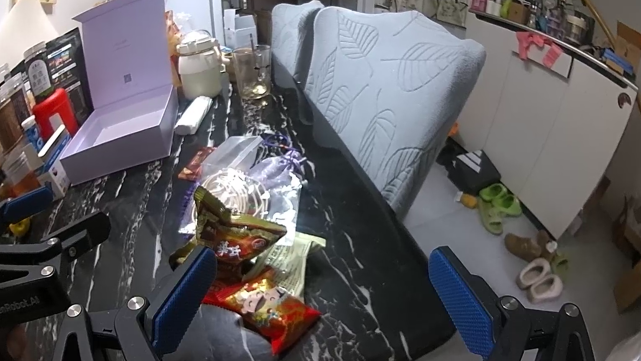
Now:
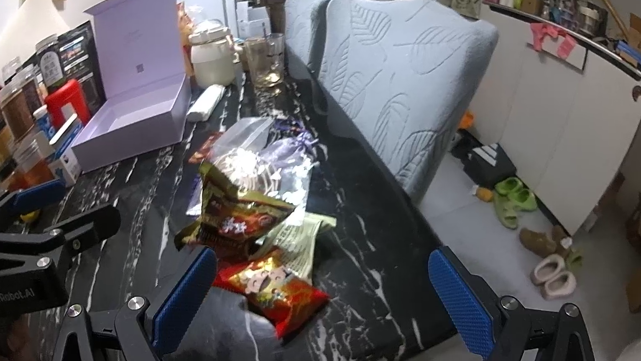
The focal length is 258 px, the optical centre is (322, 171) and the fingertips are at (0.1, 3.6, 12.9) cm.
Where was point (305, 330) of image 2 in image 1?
[299, 346]
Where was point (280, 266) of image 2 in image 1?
[274, 287]
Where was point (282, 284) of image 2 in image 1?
[276, 304]
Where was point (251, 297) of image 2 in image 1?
[248, 317]
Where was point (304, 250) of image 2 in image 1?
[295, 270]
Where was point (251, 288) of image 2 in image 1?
[247, 308]
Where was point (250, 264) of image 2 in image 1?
[244, 285]
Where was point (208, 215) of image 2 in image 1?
[203, 240]
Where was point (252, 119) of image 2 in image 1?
[242, 138]
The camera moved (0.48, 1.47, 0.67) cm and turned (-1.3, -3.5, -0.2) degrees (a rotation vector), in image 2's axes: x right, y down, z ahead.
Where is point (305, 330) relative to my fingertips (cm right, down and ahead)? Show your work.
Match in image 1: (299, 346)
Lens distortion: too large to triangulate
Estimated depth ≈ 16.7 cm
Right of the camera ≈ -1.3 cm
Down from the camera ≈ 11.9 cm
Offset = (right, down, depth) - fingertips = (-1.3, 11.9, 16.7) - (0.1, 3.6, 12.9) = (-1.4, 8.3, 3.8) cm
If I closed now, would that point be between the fingertips? no
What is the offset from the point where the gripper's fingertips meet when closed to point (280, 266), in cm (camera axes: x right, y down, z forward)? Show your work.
Match in image 1: (274, 287)
Lens distortion: too large to triangulate
Estimated depth ≈ 17.7 cm
Right of the camera ≈ -3.1 cm
Down from the camera ≈ 6.9 cm
Offset = (right, down, depth) - fingertips = (-3.1, 6.9, 17.7) - (0.1, 3.6, 12.9) = (-3.2, 3.3, 4.8) cm
If I closed now, would that point be between the fingertips? no
